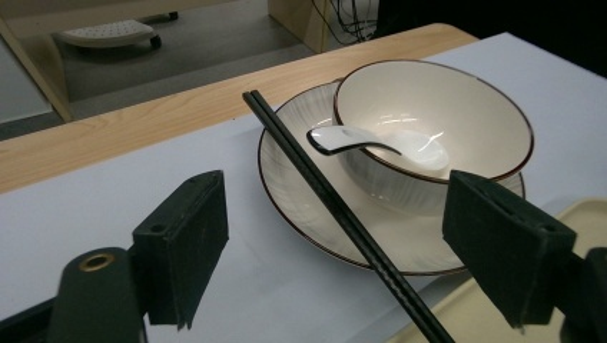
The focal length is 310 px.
**Question:** I'd like the distance from the camera to pixel x=586, y=182. Answer in a sentence.
**Answer:** From the viewpoint of this photo, pixel x=586, y=182 is 24.9 cm away.

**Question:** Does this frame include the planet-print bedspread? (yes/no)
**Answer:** No

**Question:** Where in the image can you see the chopsticks? If something is missing from the image, reply N/A.
**Answer:** x=337, y=210

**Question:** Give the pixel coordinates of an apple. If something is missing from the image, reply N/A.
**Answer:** N/A

**Question:** Tell me the distance from the camera to pixel x=503, y=306. Tell me briefly.
**Answer:** Along the camera's viewing axis, pixel x=503, y=306 is 7.5 cm out.

